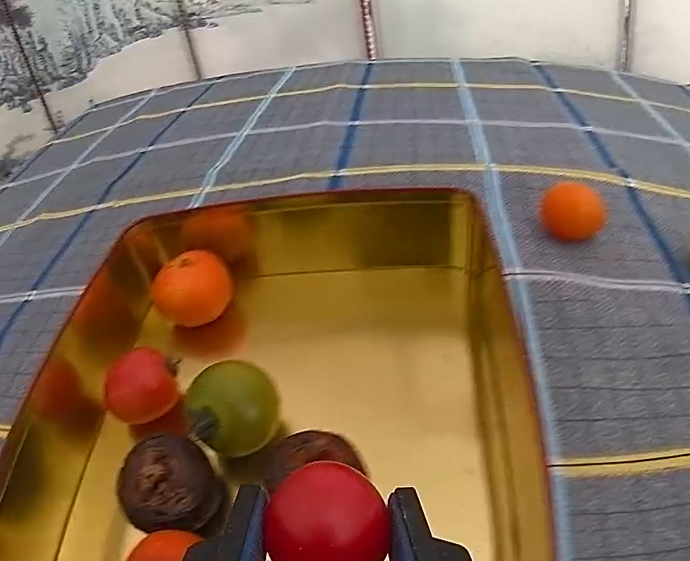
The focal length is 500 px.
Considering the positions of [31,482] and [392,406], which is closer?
[31,482]

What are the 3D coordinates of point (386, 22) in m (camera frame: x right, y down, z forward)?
(0.081, -0.494, 0.850)

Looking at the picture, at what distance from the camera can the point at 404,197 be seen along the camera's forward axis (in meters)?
0.228

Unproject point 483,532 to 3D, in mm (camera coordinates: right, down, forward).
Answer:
(49, 84, 148)

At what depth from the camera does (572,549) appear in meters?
0.138

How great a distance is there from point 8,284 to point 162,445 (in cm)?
25.5

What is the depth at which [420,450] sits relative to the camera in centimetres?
17.7

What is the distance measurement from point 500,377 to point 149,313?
0.595ft

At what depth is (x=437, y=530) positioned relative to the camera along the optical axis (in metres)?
0.152

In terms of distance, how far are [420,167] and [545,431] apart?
22.3cm

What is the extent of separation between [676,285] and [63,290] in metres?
0.377

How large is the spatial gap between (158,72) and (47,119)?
407mm

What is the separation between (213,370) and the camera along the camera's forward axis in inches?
6.88

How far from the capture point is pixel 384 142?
1.271 ft

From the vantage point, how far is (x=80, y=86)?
115.6 centimetres

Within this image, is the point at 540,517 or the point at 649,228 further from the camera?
the point at 649,228

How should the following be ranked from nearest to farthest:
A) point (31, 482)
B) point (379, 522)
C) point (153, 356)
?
point (379, 522), point (31, 482), point (153, 356)

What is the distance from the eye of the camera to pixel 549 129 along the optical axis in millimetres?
390

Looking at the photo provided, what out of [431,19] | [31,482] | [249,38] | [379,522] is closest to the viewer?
[379,522]

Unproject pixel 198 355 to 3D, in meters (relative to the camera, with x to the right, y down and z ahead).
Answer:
(-0.071, 0.035, 0.229)

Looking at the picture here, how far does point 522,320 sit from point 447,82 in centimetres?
36.7

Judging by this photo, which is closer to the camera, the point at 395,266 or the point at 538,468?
the point at 538,468

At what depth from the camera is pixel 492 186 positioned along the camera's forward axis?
0.318 meters
